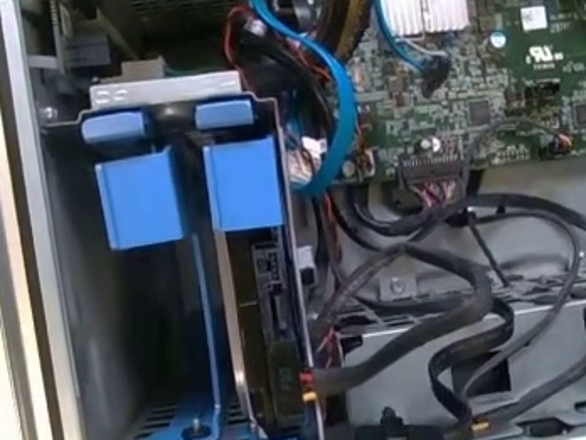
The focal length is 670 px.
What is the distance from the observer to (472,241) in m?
0.351

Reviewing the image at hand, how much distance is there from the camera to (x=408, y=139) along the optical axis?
1.113 ft

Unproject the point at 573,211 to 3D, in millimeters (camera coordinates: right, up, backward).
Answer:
(151, 5, -347)

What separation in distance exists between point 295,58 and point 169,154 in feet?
0.270

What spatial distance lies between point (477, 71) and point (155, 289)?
0.195 m

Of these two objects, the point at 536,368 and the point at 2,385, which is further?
the point at 2,385

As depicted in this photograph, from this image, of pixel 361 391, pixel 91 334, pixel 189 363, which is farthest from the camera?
pixel 189 363

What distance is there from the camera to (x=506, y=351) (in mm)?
258

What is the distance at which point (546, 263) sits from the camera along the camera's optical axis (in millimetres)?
353

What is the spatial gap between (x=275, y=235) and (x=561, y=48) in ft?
0.724

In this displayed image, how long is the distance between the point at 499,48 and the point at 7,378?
0.309 meters

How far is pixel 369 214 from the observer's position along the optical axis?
0.341 metres

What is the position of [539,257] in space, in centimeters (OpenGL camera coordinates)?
(13.5, -2.0, -35.3)

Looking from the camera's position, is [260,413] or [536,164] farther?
[536,164]

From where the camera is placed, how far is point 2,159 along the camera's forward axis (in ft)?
1.170

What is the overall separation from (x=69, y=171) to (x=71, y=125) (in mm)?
23

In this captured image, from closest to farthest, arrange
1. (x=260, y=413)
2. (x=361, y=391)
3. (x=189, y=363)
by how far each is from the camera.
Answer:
(x=260, y=413) < (x=361, y=391) < (x=189, y=363)

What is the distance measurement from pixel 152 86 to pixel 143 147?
1.8 cm

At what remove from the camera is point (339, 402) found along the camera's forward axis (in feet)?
0.855

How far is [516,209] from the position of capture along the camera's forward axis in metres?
0.355

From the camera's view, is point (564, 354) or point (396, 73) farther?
point (396, 73)

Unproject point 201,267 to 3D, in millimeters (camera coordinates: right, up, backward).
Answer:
(-32, -17, -238)

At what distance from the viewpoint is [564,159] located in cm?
34.5
